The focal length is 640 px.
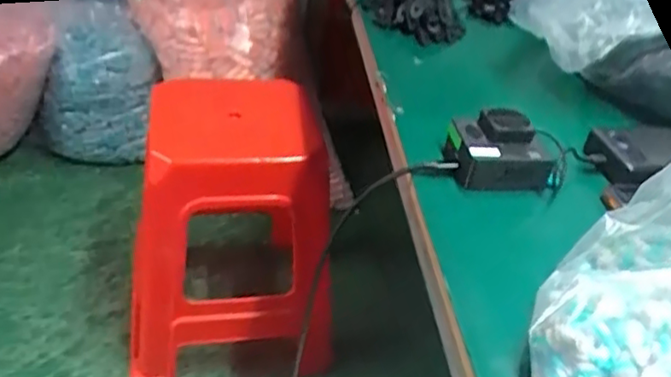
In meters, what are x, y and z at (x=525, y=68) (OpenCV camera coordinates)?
(0.216, -0.137, 0.725)

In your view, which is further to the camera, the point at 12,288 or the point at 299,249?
the point at 12,288

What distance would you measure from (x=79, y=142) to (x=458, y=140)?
1.424m

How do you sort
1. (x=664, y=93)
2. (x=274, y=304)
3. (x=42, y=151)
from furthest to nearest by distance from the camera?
(x=42, y=151) → (x=274, y=304) → (x=664, y=93)

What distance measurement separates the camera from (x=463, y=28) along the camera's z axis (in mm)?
801

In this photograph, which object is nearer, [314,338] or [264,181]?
[264,181]

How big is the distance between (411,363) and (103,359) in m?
0.589

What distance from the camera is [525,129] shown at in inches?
20.92

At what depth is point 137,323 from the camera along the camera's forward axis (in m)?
1.121

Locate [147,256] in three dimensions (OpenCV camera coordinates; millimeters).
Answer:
(-298, 108, 1008)

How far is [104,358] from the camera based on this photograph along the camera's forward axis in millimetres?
1209

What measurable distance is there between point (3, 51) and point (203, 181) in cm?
114.1

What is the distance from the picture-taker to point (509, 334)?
415mm

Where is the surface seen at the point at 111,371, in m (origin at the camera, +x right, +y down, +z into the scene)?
(-0.422, 0.345, 1.199)

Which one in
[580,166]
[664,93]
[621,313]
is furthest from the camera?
[664,93]

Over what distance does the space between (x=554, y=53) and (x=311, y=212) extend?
1.479ft

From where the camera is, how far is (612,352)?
34.5 centimetres

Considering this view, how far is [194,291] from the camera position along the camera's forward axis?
55.69 inches

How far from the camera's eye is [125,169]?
5.542 feet

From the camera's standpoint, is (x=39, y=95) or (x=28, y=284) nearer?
(x=28, y=284)

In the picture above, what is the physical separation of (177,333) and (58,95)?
0.764 metres

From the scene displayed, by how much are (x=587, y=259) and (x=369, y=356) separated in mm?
865

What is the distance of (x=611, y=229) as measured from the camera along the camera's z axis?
16.50 inches
